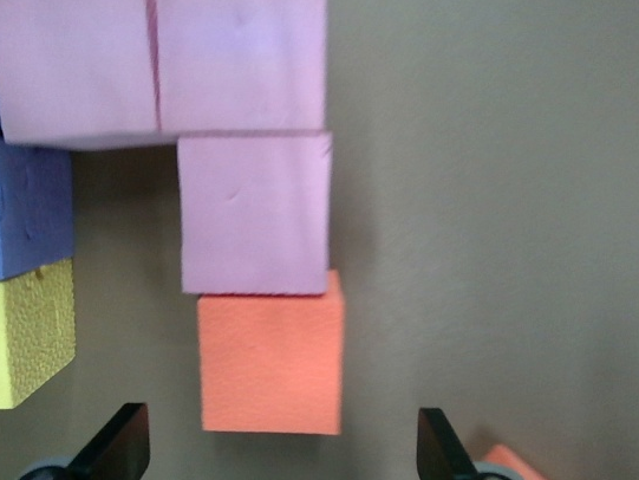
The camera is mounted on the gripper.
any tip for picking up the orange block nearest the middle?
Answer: Grip it gently by its left and right sides and ease it away from the pinkish block it's up against.
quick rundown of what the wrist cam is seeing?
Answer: A group of coloured blocks sits on a plain grey-brown surface, mostly towards the left and top: pinkish-purple ones, plus blue, yellow and orange. Two dark gripper fingers show at the bottom edge, and a bit of another orange item pokes in at the bottom right. The right side is mostly bare surface.
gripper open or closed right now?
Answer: Open, fingers apart
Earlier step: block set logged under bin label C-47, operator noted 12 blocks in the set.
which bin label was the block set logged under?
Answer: C-47
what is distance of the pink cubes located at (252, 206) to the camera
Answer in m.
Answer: 0.179
